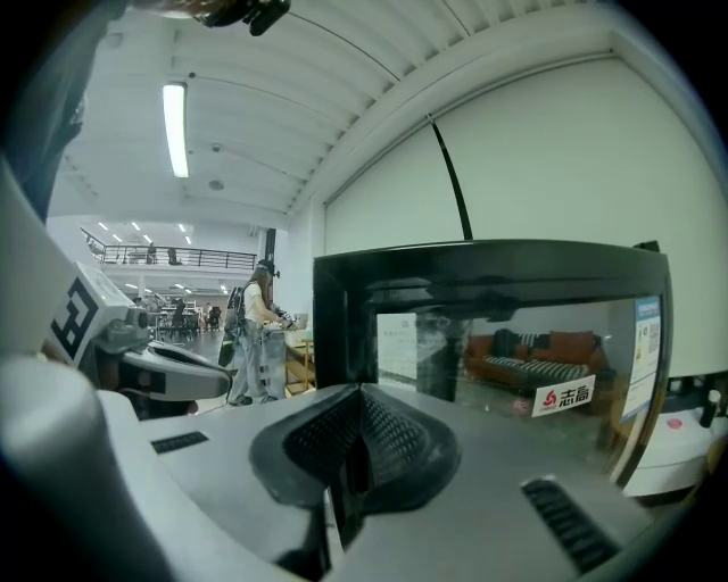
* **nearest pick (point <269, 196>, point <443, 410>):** point <443, 410>
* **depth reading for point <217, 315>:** 423.8 cm
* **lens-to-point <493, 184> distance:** 77.2 cm
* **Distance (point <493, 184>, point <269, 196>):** 286.0 cm
